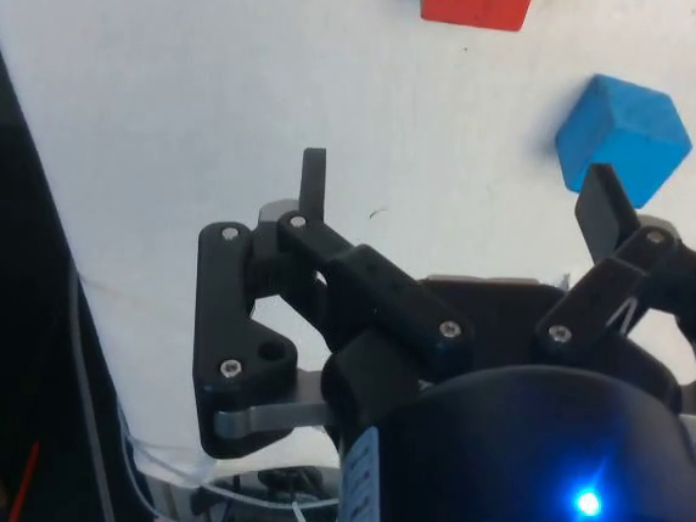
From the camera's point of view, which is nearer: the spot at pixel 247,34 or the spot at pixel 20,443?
spot at pixel 247,34
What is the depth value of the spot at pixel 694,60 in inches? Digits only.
16.6
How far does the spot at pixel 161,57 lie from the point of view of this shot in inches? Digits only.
17.1
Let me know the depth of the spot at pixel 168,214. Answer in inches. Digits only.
20.7
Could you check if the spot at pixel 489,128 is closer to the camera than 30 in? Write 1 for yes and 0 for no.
1
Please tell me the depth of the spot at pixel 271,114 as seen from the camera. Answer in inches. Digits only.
18.1
